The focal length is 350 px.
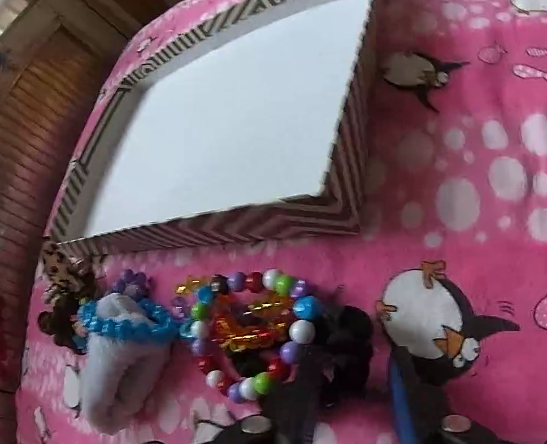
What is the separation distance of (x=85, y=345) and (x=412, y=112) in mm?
274

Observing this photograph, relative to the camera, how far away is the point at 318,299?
0.147 m

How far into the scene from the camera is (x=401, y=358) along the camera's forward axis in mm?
99

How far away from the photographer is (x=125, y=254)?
0.263 metres

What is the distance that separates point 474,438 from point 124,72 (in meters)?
0.599

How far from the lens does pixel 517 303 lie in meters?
0.098

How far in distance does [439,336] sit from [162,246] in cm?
17.4

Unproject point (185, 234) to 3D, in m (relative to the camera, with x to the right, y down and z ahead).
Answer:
(-0.049, 0.006, 0.187)

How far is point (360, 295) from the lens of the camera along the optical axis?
137mm

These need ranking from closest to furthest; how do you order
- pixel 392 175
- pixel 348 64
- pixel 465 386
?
1. pixel 465 386
2. pixel 392 175
3. pixel 348 64

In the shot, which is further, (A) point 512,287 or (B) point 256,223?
(B) point 256,223

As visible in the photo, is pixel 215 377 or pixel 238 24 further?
pixel 238 24

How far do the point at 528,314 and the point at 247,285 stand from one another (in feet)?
0.388

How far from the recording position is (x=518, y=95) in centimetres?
13.1

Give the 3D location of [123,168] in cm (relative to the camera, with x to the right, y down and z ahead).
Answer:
(-15.8, -5.9, 33.8)

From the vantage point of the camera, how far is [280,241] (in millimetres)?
172

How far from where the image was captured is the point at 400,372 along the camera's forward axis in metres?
0.093

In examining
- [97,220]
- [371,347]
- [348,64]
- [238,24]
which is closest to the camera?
[371,347]

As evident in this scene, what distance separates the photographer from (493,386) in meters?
0.091

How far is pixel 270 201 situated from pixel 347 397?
80 mm

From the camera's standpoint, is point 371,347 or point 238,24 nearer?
point 371,347

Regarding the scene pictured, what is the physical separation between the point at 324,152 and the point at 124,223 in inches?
7.53

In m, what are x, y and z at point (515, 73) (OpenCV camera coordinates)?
(0.118, -0.084, 0.137)
